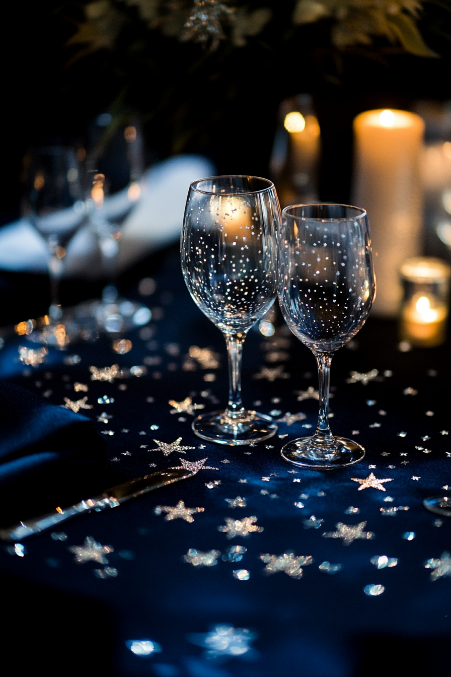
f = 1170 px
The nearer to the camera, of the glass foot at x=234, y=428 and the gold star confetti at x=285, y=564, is the gold star confetti.
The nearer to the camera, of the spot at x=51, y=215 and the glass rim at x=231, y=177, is the glass rim at x=231, y=177.
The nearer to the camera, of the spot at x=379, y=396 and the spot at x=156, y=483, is the spot at x=156, y=483.
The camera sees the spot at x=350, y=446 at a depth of 85.6 centimetres.
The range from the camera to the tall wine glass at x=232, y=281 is 84.4 centimetres.
